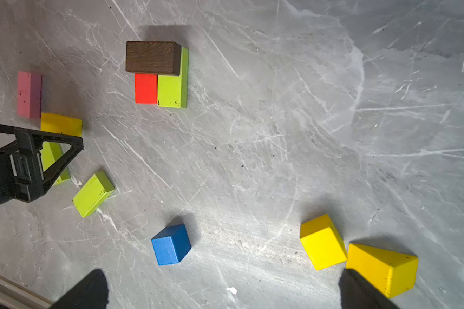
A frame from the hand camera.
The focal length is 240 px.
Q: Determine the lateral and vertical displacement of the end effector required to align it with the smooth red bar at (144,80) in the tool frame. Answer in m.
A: 0.085 to the left, then 0.030 up
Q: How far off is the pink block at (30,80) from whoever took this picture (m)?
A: 0.331
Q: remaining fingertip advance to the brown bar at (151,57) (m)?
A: 0.196
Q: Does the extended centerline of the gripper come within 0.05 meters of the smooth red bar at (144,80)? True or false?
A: false
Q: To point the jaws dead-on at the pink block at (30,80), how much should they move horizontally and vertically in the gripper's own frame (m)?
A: 0.265 to the left, then 0.016 up
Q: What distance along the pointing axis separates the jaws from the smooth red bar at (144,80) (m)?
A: 0.210
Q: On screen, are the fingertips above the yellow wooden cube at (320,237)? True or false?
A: false
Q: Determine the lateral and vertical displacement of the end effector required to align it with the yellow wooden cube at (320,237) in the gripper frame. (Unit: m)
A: 0.087 to the right, then 0.072 down
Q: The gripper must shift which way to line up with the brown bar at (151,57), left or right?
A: left
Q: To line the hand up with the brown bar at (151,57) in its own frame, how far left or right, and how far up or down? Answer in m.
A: 0.070 to the left, then 0.055 up
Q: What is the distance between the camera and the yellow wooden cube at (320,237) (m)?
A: 0.207
